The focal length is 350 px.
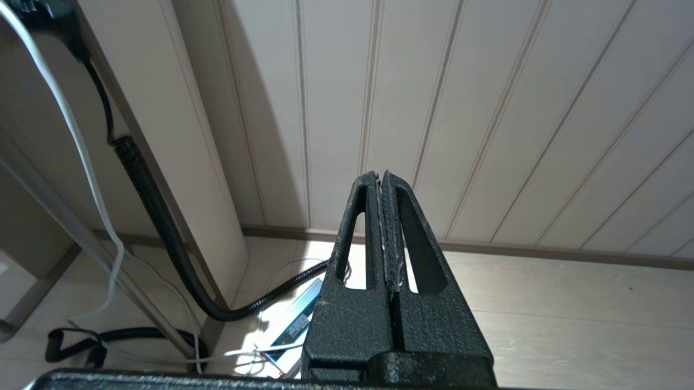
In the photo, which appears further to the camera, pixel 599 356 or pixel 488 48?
pixel 599 356

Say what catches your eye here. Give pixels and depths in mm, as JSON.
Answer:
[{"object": "panelled wall", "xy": [488, 109], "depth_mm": 618}]

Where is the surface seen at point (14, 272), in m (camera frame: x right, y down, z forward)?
(-0.840, 0.189, 0.869)

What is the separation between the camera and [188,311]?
2.755ft

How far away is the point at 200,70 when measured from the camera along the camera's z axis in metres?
0.63

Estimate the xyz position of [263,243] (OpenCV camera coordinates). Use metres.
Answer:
(-0.239, 0.130, 0.982)

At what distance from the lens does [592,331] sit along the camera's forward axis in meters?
0.80

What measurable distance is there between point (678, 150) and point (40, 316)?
141.6cm

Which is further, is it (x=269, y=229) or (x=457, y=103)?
(x=269, y=229)

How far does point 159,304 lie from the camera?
2.826ft

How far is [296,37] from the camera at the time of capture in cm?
56.0

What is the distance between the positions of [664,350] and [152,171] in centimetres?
110.8

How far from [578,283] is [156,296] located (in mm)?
1073

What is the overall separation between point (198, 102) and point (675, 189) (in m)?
0.96

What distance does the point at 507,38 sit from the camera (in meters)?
0.52

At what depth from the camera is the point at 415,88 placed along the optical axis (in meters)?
0.61

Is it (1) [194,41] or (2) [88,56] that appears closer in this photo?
(2) [88,56]

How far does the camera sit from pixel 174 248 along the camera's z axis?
53.9 cm
